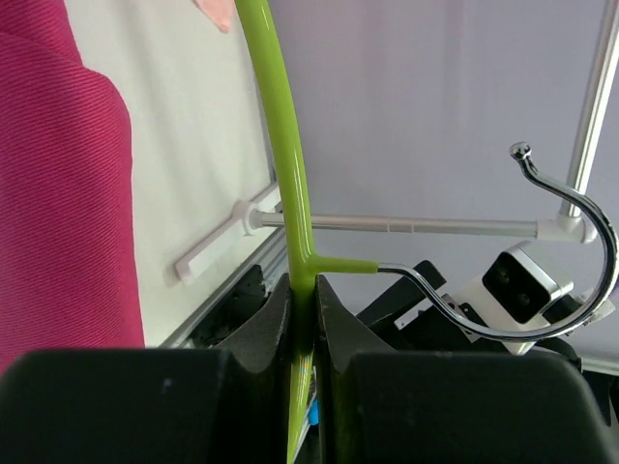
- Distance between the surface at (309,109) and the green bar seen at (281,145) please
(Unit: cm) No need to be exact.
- 68 cm
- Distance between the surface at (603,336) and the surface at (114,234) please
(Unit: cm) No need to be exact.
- 91 cm
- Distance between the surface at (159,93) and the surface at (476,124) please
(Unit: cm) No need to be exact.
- 52 cm
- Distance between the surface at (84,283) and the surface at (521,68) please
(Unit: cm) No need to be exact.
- 68 cm
